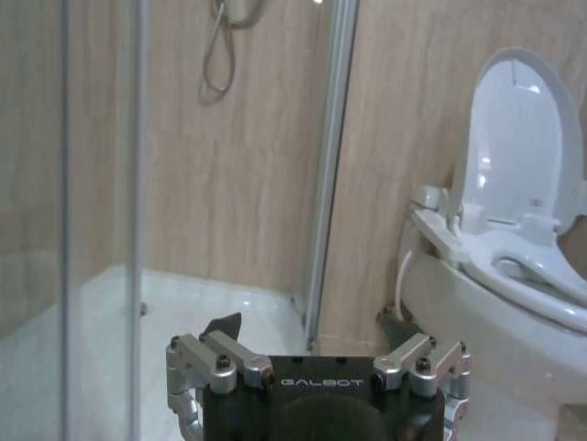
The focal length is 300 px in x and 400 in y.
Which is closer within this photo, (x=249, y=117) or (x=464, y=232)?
(x=464, y=232)

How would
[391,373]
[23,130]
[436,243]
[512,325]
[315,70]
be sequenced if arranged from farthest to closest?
[315,70] → [436,243] → [512,325] → [23,130] → [391,373]

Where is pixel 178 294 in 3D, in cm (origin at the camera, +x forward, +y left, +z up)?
(118.9, 47.3, -20.7)

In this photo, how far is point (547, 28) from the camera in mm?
1245

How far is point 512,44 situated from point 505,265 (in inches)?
29.01

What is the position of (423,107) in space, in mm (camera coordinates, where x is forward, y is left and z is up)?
(1254, -523, 368)

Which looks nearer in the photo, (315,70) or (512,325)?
(512,325)

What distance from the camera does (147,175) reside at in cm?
120.5

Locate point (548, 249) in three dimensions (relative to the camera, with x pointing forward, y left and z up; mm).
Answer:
(995, -832, -62)

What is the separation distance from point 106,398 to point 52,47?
0.444 m

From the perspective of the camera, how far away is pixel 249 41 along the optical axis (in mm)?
1169

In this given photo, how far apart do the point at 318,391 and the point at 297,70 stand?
3.858 ft

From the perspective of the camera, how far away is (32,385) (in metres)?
0.510

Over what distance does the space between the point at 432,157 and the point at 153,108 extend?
1.139 metres

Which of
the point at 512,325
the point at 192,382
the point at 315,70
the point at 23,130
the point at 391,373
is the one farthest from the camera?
the point at 315,70

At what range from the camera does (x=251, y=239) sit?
1.263 metres

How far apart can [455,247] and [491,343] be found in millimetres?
206

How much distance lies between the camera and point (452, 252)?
2.757 ft

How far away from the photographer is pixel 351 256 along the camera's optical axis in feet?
4.294

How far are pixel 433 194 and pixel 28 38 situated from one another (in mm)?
1157

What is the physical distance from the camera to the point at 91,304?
514mm

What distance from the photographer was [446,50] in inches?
48.50

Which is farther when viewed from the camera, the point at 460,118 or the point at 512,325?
the point at 460,118
